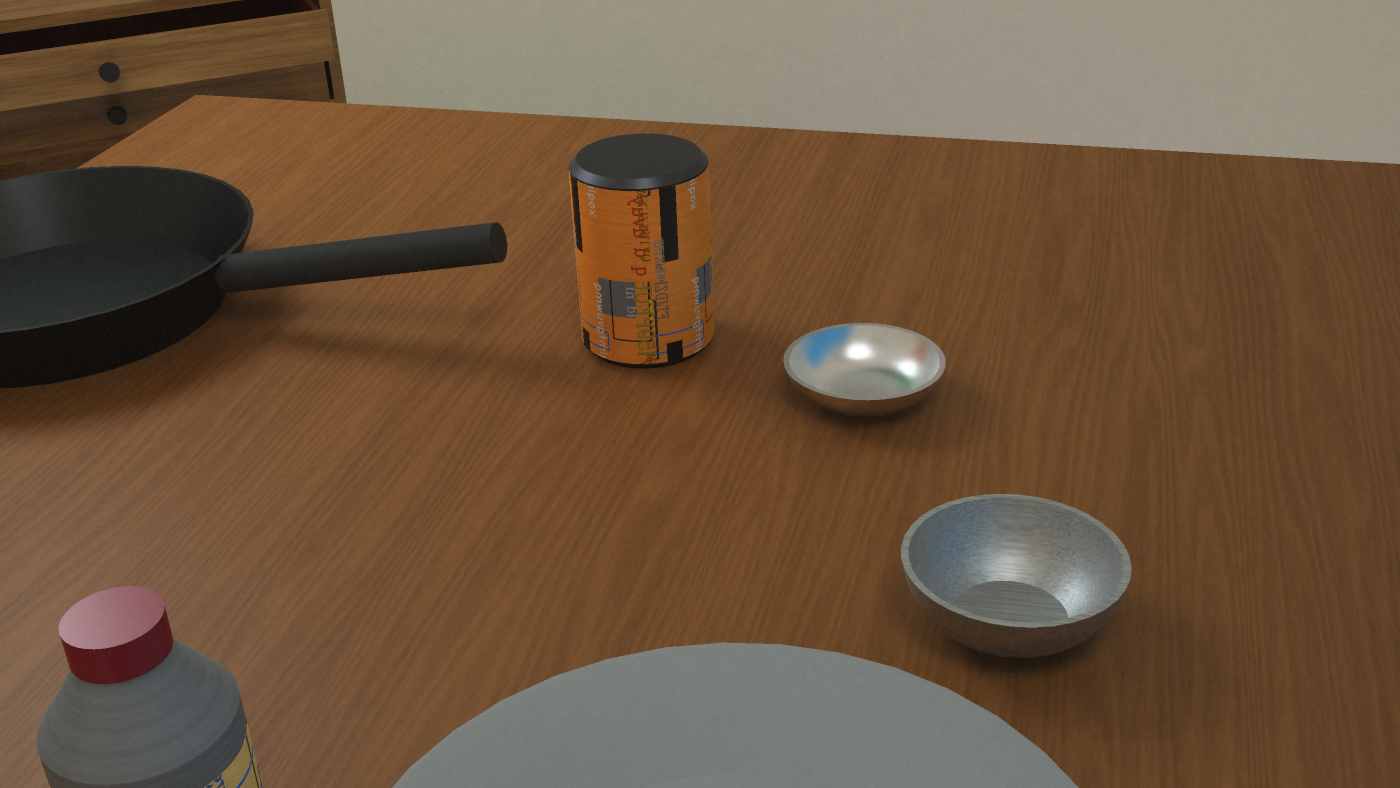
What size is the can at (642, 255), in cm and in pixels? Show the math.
Actual size: about 12.5 cm
Edges: (637, 134), (648, 367)
Size in pixels = sqrt((648 - 637)^2 + (367 - 134)^2) = 233 px
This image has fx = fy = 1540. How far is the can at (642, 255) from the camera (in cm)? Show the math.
Distance from the camera = focal length * actual size / size in pixels = 1540 * 12.5 / 233 = 82.6 cm
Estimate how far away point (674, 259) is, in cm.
80.3
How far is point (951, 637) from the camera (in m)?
0.628
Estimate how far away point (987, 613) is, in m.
0.634
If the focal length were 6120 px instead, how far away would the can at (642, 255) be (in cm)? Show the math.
Distance from the camera = focal length * actual size / size in pixels = 6120 * 12.5 / 233 = 328.3 cm
